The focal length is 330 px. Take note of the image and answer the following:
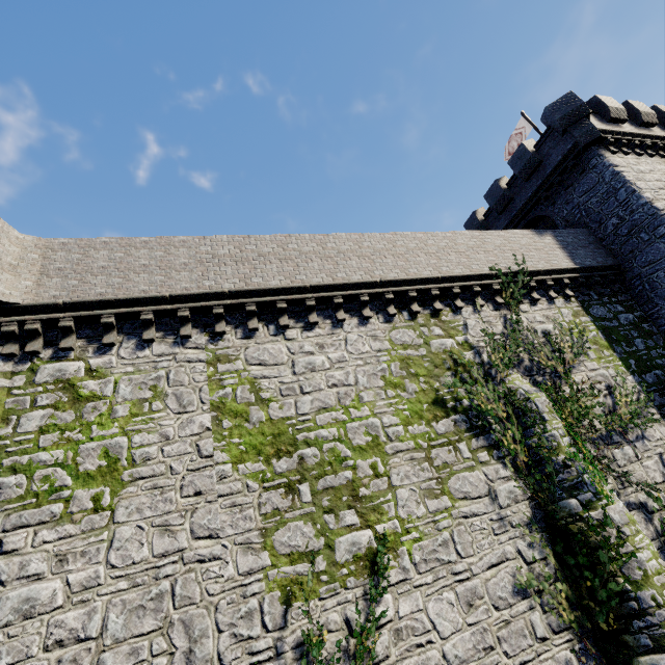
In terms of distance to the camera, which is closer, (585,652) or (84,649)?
(84,649)

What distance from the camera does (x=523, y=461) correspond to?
10391 millimetres

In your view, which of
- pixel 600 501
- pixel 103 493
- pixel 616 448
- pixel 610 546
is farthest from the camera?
pixel 616 448

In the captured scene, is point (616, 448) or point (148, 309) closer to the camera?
point (148, 309)

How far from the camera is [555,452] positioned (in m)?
10.0

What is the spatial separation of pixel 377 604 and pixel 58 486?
7.82 m

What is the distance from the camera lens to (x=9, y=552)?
22.5 ft

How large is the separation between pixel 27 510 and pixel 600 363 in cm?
1861

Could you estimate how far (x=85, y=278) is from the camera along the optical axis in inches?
387

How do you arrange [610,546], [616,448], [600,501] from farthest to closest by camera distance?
[616,448] → [600,501] → [610,546]

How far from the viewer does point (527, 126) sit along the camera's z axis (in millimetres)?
22359

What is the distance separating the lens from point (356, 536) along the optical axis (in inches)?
329

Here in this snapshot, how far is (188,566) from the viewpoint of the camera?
7.35 metres

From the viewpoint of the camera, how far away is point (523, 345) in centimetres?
1239

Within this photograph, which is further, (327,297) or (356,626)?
(327,297)

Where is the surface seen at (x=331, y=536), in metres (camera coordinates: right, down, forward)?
(-0.01, 5.06, 8.23)

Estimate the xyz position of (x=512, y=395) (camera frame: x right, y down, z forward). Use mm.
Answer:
(6087, 2123, 11227)

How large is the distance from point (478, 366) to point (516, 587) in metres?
6.35

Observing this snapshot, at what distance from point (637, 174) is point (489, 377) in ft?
46.3

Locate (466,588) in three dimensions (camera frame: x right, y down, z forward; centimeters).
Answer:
(333, 638, 828)

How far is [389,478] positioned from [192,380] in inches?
243

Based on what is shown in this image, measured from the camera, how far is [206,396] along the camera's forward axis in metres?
9.33

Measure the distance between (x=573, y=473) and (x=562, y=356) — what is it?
5006 millimetres
